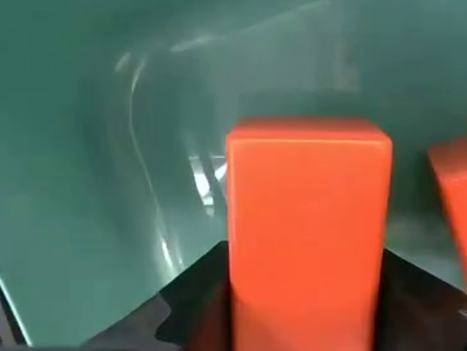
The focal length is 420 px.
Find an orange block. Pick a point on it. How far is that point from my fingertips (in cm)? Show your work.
Where the fingertips would meet: pixel (298, 259), depth ≈ 11.0 cm
Orange block: pixel (309, 166), depth ≈ 7.5 cm
Ahead = object depth - fingertip depth = 7.5 - 11.0 = -3.5 cm
Right of the fingertips ≈ -0.1 cm
Down from the fingertips ≈ -2.2 cm
Total distance = sqrt(ahead^2 + right^2 + down^2) = sqrt((-3.5)^2 + (-0.1)^2 + (-2.2)^2) = 4.1 cm
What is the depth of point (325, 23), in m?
0.11
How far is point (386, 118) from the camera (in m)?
0.11
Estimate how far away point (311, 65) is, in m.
0.11
